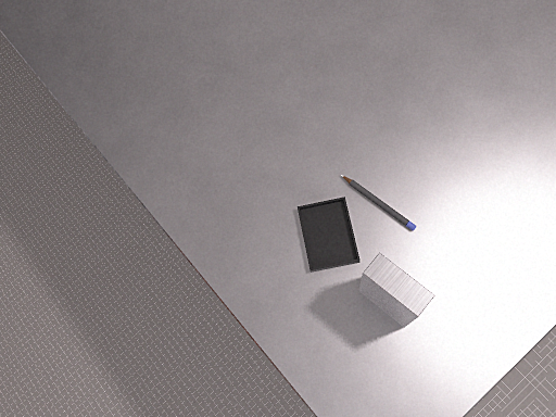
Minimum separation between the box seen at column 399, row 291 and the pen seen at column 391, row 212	0.075 meters
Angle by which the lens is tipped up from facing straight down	20 deg
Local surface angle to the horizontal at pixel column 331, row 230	0 deg
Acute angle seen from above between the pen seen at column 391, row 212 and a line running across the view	41 deg
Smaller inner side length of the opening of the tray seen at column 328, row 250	0.059 meters
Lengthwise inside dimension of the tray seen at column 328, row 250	0.082 meters
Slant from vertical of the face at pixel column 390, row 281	90 deg
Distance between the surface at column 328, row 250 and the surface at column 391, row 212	0.095 meters
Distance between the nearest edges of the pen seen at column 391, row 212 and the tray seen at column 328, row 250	0.019 meters
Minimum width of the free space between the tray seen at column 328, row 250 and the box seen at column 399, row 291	0.021 meters
